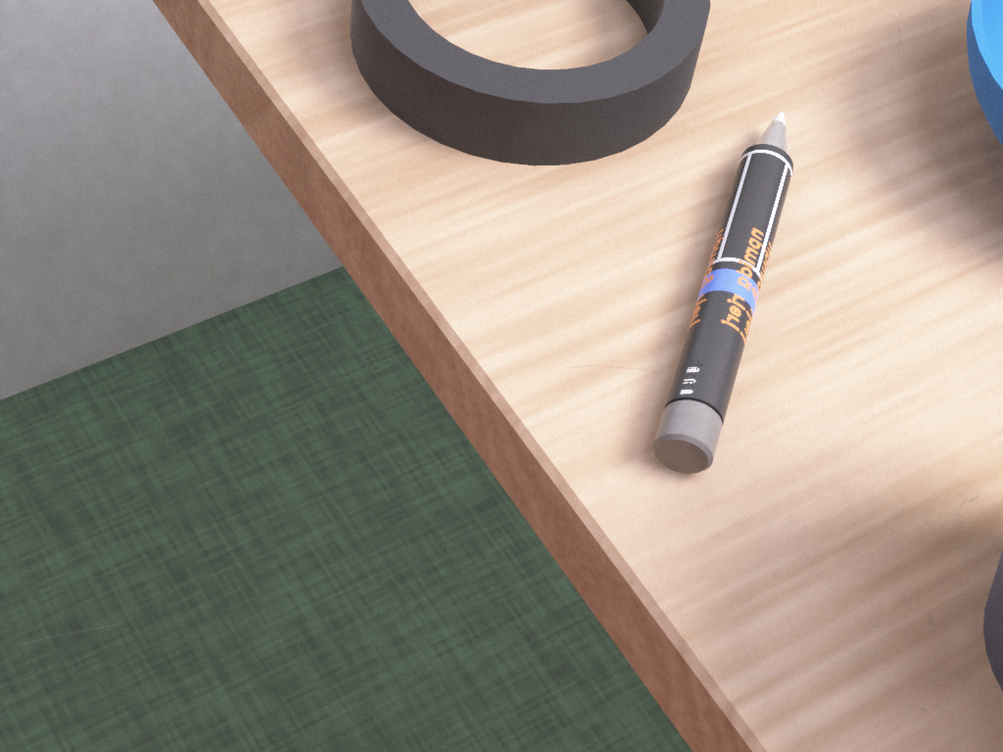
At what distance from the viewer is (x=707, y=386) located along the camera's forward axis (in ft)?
1.470

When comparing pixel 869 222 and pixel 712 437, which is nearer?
pixel 712 437

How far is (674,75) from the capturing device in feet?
1.661

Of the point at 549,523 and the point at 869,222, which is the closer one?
the point at 549,523

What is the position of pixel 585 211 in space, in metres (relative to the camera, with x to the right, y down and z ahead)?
(0.023, -0.045, 0.499)

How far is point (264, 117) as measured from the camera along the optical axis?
52.5 cm

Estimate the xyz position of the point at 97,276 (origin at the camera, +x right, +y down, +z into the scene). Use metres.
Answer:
(-0.252, -0.062, 1.142)

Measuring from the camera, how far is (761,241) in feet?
1.578

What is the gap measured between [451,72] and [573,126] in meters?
0.036

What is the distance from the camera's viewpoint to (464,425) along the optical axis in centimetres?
48.2

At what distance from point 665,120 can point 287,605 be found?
2.134 feet

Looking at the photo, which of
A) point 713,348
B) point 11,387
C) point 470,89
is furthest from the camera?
point 11,387

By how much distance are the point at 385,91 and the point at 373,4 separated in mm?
24

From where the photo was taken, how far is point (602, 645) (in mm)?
1117

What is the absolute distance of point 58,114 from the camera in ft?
3.349

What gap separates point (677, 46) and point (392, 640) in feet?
2.152

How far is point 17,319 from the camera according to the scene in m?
1.130
